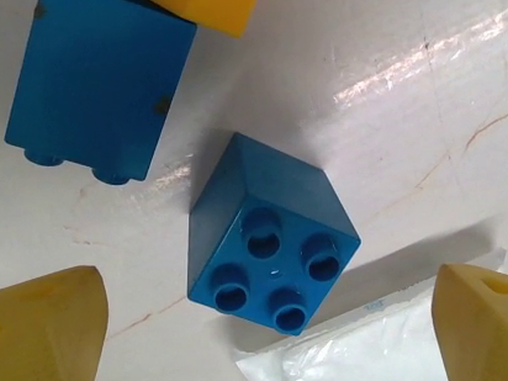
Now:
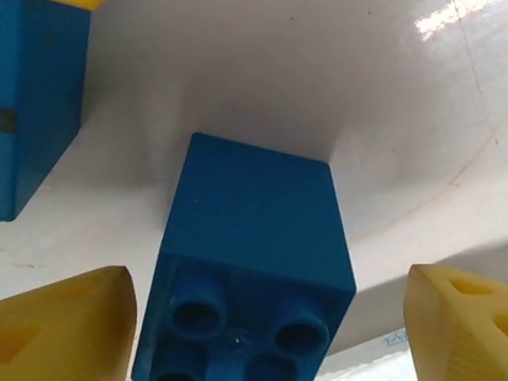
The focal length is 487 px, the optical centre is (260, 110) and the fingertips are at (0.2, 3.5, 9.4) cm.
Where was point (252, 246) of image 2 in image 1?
[303, 207]
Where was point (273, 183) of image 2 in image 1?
[297, 175]
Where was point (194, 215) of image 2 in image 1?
[261, 178]
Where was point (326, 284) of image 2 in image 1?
[345, 233]
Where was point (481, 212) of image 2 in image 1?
[436, 209]
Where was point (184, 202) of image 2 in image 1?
[253, 170]
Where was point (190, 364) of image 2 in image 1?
[244, 283]
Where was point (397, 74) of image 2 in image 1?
[387, 104]
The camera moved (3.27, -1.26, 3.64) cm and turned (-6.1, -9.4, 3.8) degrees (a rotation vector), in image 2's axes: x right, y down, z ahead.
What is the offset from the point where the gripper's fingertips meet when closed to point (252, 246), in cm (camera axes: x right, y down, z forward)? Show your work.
In image 1: (303, 207)
Lens distortion: small
Corrected for the turn = (303, 207) rotated by (6.1, 9.4, -3.8) degrees = (389, 150)
Parallax in x = 389 - 252 = 137 px
Pixels from centre = 389 - 260 = 129 px
Depth = (focal length · move right - pixels from centre · move ahead) / parallax = (487 · 3.27 - 129 · 3.64) / 137 = (1592.49 - 469.56) / 137 = 1122.93 / 137 = 8.2 cm
Right of the camera = (x - centre x) · depth / focal length = (252 - 260) · 8.2 / 487 = -0.1 cm
Down from the camera = (y - centre y) · depth / focal length = (246 - 110) · 8.2 / 487 = 2.3 cm
Offset = (right, down, depth) - fingertips = (-0.1, 2.3, 8.2) - (0.2, 3.5, 9.4) = (-0.3, -1.2, -1.2) cm
Between the fingers? maybe
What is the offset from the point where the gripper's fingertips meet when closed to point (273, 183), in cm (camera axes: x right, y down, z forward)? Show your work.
In image 1: (297, 175)
Lens distortion: small
Corrected for the turn = (297, 175) rotated by (6.1, 9.4, -3.8) degrees = (381, 118)
Parallax in x = 381 - 273 = 108 px
Pixels from centre = 381 - 260 = 121 px
Depth = (focal length · move right - pixels from centre · move ahead) / parallax = (487 · 3.27 - 121 · 3.64) / 108 = (1592.49 - 440.44) / 108 = 1152.05 / 108 = 10.7 cm
Right of the camera = (x - centre x) · depth / focal length = (273 - 260) · 10.7 / 487 = 0.3 cm
Down from the camera = (y - centre y) · depth / focal length = (183 - 110) · 10.7 / 487 = 1.6 cm
Offset = (right, down, depth) - fingertips = (0.3, 1.6, 10.7) - (0.2, 3.5, 9.4) = (0.1, -1.9, 1.3) cm
Between the fingers? no
